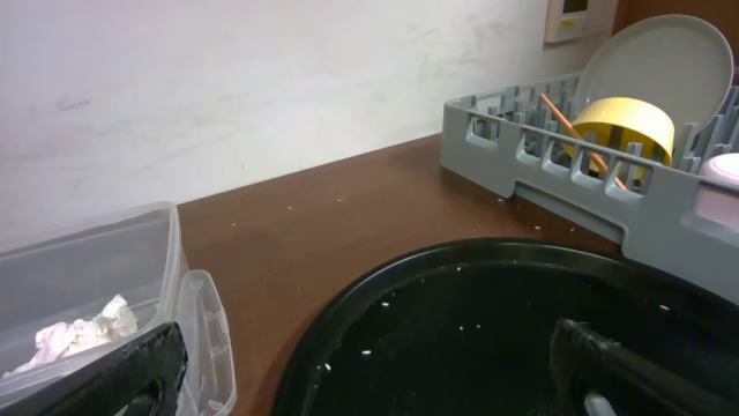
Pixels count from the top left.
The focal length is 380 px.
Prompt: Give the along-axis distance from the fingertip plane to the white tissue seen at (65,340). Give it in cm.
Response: roughly 14.2 centimetres

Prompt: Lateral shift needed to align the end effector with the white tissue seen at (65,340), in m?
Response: left by 0.236 metres

